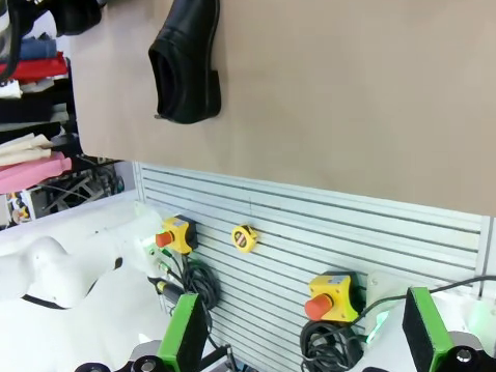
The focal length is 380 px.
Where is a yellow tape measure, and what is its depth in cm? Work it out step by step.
Position in the image: (244, 238)
Edge pixels: (234, 228), (253, 247)
Span in the image = sqrt((253 - 234)^2 + (247 - 228)^2) = 27 px
Actual span: about 6.1 cm
Depth = focal length * actual span / span in the image = 380 * 6.1 / 27 = 85.9 cm
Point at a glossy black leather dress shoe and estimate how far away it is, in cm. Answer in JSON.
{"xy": [180, 52], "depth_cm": 49.3}
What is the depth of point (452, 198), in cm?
39.6
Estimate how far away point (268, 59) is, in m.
0.50
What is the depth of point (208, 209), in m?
0.92
